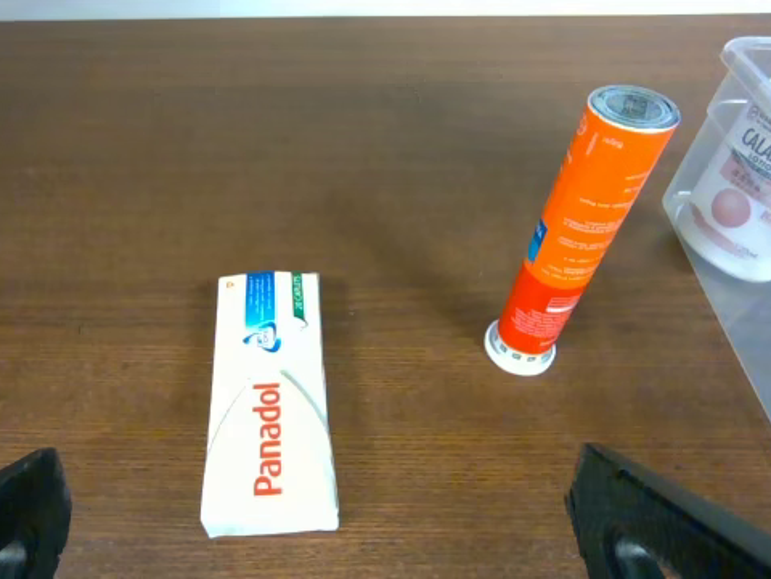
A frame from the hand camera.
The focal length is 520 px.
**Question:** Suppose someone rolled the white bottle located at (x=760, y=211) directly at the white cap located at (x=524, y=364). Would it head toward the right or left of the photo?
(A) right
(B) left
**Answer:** B

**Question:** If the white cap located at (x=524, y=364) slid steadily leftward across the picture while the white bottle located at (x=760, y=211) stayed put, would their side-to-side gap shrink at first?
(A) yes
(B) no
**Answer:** B

